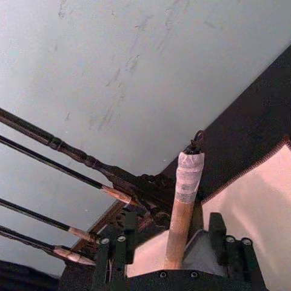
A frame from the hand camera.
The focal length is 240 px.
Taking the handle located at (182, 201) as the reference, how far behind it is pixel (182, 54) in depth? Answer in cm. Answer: 21.2 centimetres.
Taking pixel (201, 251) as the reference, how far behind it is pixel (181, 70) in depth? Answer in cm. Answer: 15.9 centimetres.
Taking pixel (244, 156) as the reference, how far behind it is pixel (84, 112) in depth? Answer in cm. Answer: 15.1 centimetres.
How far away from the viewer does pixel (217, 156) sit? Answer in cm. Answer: 34.6 centimetres.
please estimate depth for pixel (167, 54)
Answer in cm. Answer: 35.2 centimetres.
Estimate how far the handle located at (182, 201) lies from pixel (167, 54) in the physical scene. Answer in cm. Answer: 27.3 centimetres.
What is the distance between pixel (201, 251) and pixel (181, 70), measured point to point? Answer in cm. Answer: 26.4 centimetres.
